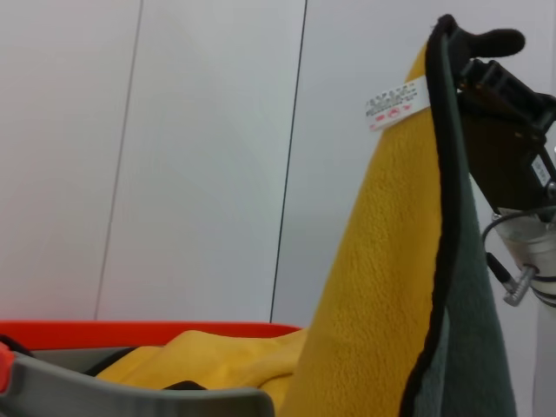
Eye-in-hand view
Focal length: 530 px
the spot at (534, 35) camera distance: 80.8 centimetres.
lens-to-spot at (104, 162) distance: 52.8 centimetres.
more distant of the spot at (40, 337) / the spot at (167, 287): The spot at (167, 287).
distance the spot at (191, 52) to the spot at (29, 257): 32.4 centimetres.
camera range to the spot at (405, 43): 89.0 centimetres.
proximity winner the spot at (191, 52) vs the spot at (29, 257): The spot at (29, 257).
